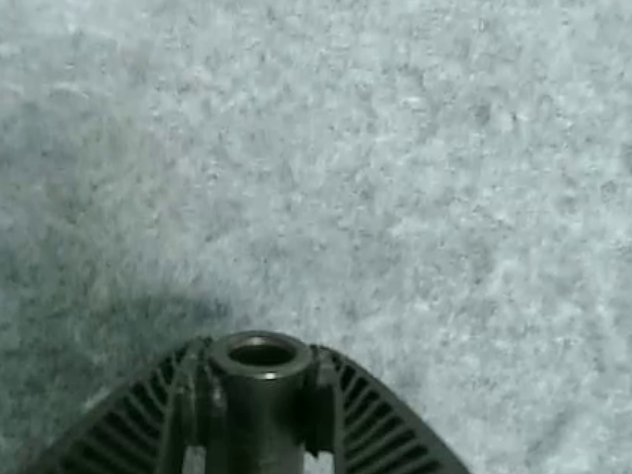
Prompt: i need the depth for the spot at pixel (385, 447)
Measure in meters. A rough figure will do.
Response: 0.10

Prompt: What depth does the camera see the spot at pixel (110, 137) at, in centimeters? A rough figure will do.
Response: 20

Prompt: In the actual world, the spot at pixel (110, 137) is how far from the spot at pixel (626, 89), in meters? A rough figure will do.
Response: 0.16

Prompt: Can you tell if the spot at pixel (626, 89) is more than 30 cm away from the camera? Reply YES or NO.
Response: NO.

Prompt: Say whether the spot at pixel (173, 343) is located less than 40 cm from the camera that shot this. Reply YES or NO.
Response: YES.

